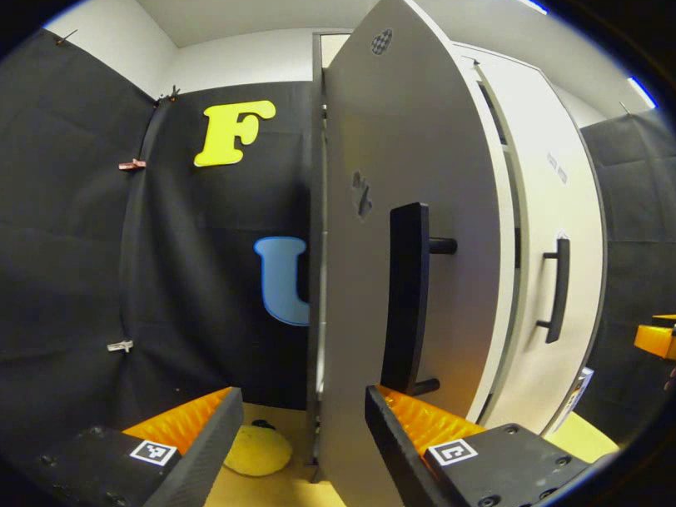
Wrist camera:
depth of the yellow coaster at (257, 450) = 0.454 meters
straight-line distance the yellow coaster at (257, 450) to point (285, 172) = 0.952 meters
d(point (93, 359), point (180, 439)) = 0.846 meters
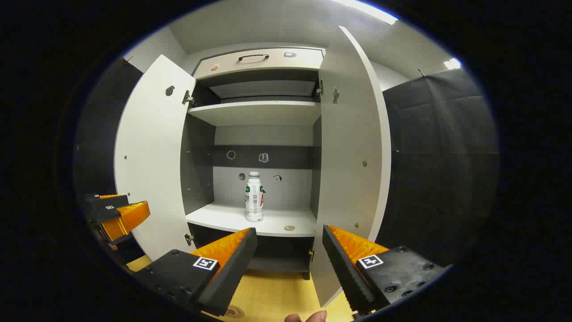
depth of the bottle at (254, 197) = 0.473 meters
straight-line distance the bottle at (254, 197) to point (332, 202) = 0.286 meters
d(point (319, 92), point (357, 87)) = 0.246 meters
